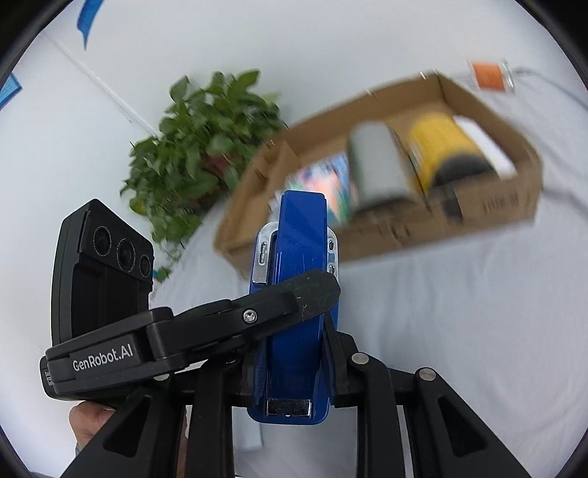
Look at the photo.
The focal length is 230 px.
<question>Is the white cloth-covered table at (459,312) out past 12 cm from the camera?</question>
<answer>yes</answer>
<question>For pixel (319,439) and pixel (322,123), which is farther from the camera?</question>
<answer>pixel (322,123)</answer>
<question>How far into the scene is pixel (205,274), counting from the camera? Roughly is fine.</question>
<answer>about 47 cm</answer>
